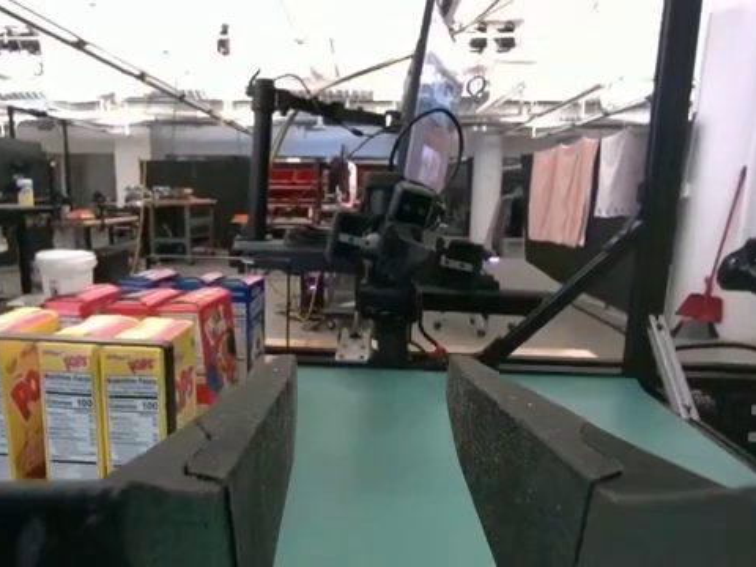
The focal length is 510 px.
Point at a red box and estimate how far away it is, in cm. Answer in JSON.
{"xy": [139, 304], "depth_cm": 45.8}
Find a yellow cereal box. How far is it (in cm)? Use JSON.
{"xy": [68, 361], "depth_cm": 33.7}
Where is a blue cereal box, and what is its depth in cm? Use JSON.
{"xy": [244, 285], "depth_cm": 56.9}
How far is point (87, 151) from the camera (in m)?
5.254
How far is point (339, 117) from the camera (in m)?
1.275
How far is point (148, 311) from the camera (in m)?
0.457
